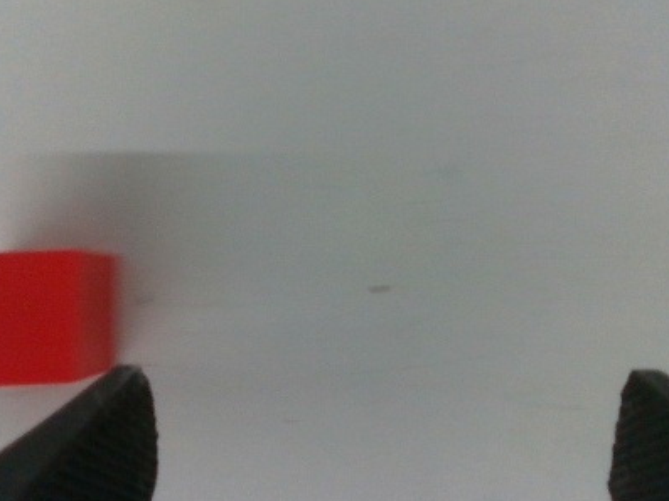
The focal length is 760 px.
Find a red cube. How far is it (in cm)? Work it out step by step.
Location: (29, 297)
Edges: (28, 252), (28, 383)
Apparent size = 383 - 252 = 131 px
Actual size: about 4.7 cm
Distance from the camera = focal length * actual size / apparent size = 760 * 4.7 / 131 = 27.3 cm
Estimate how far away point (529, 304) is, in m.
0.346
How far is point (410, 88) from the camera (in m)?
0.355
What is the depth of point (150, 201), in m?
0.350
